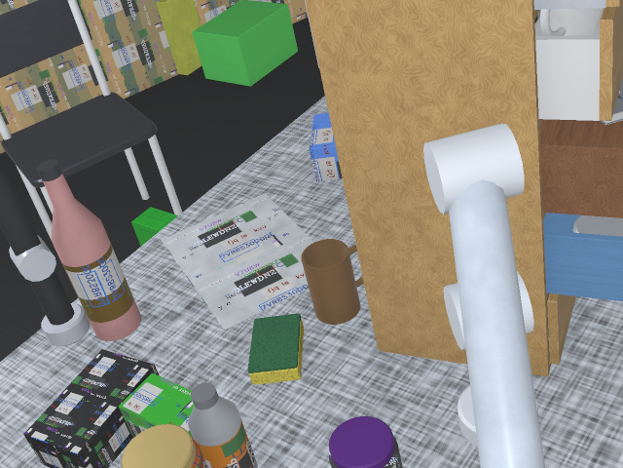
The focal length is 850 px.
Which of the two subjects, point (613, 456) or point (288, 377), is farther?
point (288, 377)

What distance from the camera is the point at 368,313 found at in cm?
125.2

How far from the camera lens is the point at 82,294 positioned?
1.26 meters

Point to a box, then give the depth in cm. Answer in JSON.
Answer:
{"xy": [90, 414], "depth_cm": 110.6}

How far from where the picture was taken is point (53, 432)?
1093 millimetres

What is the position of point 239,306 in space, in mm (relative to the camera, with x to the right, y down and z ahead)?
(-111, 113, 1322)

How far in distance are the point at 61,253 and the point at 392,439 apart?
57.4cm

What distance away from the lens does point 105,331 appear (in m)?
1.30

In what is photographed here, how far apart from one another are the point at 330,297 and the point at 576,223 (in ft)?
1.17

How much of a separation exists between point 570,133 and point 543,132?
0.110ft

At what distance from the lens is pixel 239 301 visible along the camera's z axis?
133.1cm

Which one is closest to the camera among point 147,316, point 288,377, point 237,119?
point 288,377

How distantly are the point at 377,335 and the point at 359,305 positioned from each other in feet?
0.33

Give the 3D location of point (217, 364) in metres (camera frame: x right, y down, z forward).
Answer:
(-0.136, 0.188, 1.228)

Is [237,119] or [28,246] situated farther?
[237,119]

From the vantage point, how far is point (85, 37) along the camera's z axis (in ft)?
9.58

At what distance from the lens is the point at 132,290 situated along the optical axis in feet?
4.63

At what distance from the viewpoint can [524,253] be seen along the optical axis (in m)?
0.98
